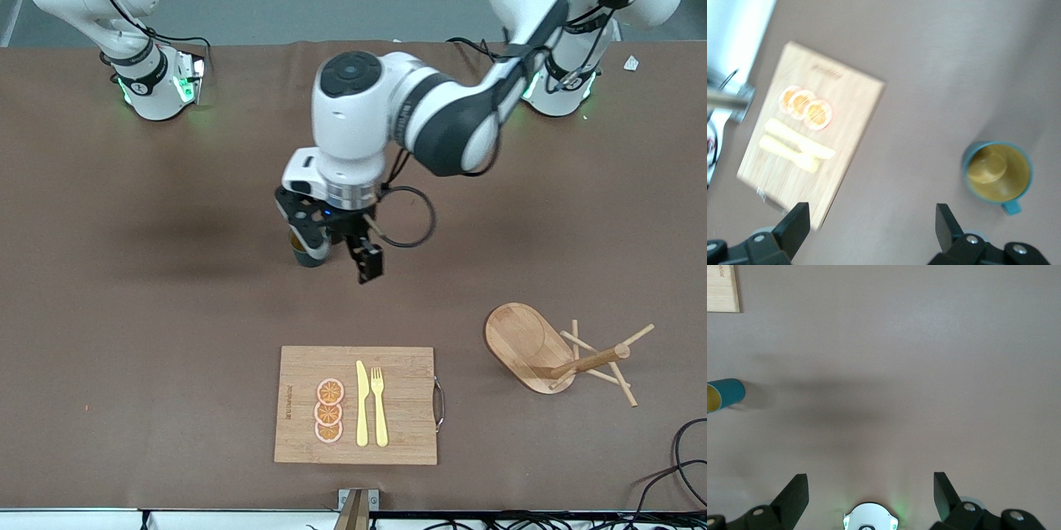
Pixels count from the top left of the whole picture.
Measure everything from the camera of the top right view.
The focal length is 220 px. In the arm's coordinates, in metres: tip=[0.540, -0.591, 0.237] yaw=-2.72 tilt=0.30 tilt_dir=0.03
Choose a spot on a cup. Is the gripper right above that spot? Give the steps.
Cup: at (998, 172)
Spot straight below the gripper: (917, 169)
Offset right in the image: about 0.142 m
Offset up in the image: about -0.003 m
Image right, in the arm's axes = (cos(yaw), sin(yaw)) = (cos(-2.72), sin(-2.72)) = (-0.912, -0.409)
Image up, in the arm's axes = (-sin(yaw), cos(yaw)) = (0.409, -0.912)
Move = offset right * image right + offset up * image up = 0.142 * (-0.912, -0.409) + (-0.003) * (0.409, -0.912) = (-0.131, -0.055) m
Goal = tip + move = (0.540, -0.591) + (-0.131, -0.055) = (0.409, -0.646) m
Distance to move = sqrt((-0.131)^2 + (-0.055)^2) = 0.142 m
Lined up (within 0.02 m)? 0.142 >= 0.02, so no
